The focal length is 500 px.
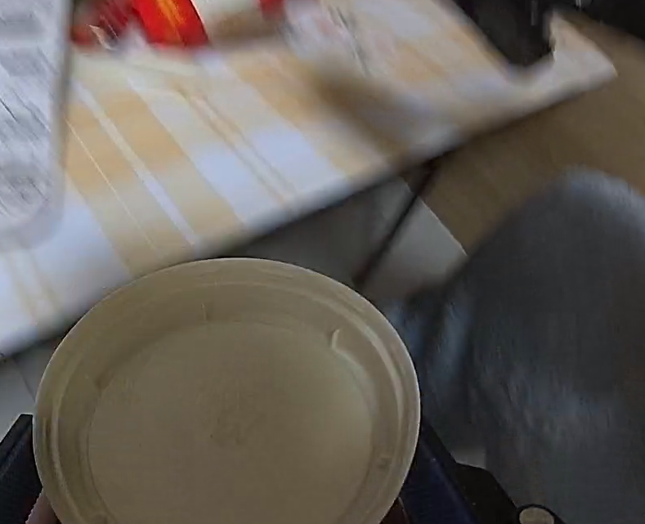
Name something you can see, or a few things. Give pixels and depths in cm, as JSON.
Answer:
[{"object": "cream lid", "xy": [227, 433], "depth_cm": 9.1}]

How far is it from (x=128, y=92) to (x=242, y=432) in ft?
0.585

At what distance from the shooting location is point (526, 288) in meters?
0.295

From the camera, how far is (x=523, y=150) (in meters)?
0.809

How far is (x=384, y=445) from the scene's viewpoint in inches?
3.69

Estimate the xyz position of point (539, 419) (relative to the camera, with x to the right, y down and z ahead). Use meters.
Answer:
(0.125, 0.084, 0.254)

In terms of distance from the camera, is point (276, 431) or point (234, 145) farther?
point (234, 145)

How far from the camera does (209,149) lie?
20.6 centimetres

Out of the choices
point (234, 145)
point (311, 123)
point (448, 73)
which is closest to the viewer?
point (234, 145)

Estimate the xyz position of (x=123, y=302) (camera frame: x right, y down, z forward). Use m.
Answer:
(-0.039, 0.008, 0.092)

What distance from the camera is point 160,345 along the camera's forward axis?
96 millimetres

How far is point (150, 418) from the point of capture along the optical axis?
9.0 cm

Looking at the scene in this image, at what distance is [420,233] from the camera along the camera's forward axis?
38.44 inches

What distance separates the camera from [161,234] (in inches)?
6.82

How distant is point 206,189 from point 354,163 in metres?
0.074

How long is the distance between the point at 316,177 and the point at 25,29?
0.485 ft

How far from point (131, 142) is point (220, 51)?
0.090m

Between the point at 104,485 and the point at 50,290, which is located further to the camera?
the point at 50,290
